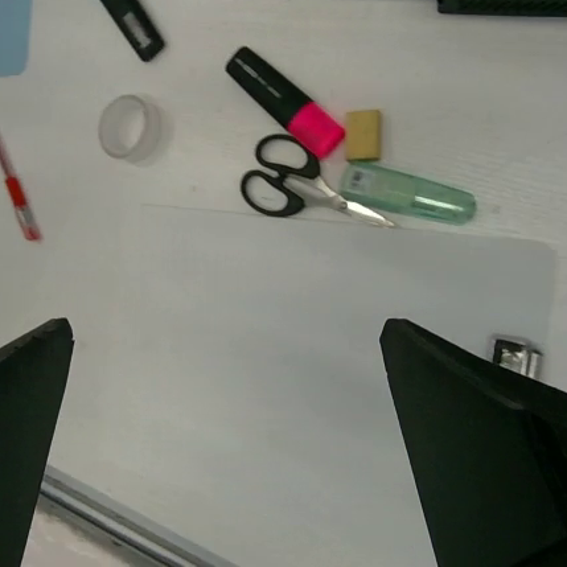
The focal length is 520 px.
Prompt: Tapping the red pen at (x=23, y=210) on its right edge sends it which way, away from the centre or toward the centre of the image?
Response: away from the centre

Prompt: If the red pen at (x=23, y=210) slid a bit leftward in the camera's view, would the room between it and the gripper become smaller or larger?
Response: larger

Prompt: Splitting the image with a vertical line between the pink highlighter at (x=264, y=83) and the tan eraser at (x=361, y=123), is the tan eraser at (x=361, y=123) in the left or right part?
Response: right

